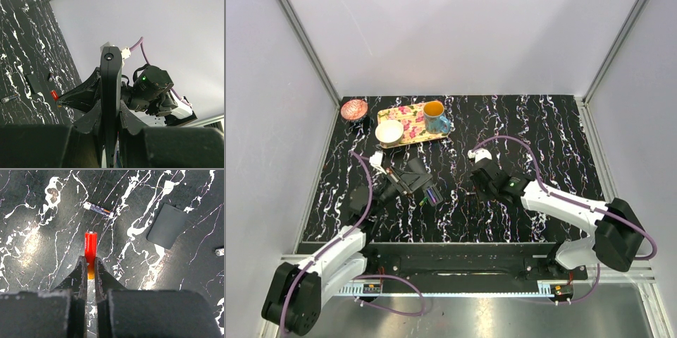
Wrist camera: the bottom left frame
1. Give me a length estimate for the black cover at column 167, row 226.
55 millimeters
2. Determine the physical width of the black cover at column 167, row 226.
39 millimeters
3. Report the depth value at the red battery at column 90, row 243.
139 millimeters
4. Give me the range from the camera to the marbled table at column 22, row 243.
249 millimeters
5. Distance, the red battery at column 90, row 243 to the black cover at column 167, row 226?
139 millimeters
